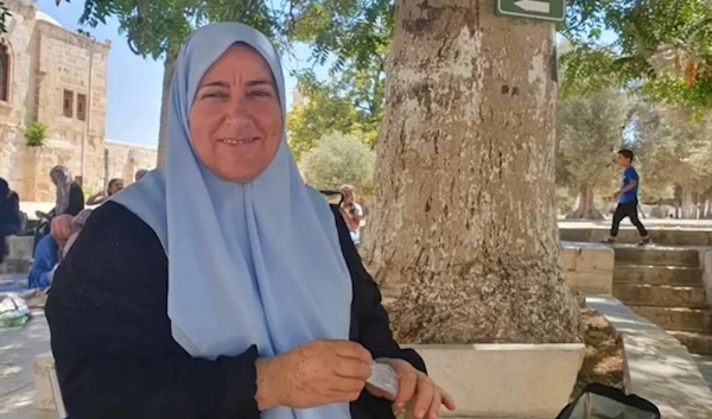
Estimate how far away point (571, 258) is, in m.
6.594
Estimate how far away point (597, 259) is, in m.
6.551
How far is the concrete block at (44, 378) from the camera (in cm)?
292.6
